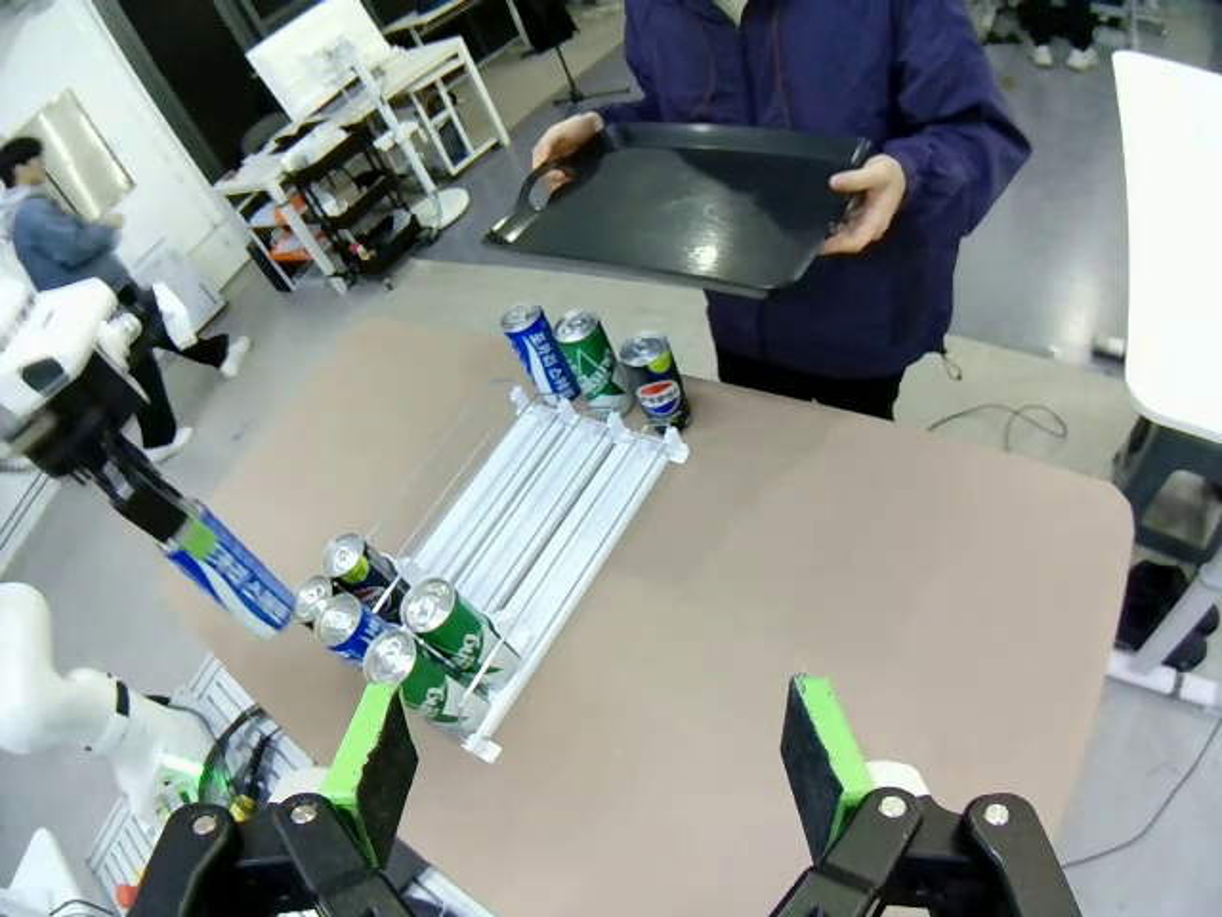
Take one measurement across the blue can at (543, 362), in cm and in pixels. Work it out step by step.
Physical span ≈ 12.0 cm
Edges: (516, 307), (560, 396)
Apparent span = sqrt((560 - 516)^2 + (396 - 307)^2) = 99 px
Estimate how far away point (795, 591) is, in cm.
60.7
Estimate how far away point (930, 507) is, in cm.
60.8
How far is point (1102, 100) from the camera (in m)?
2.33
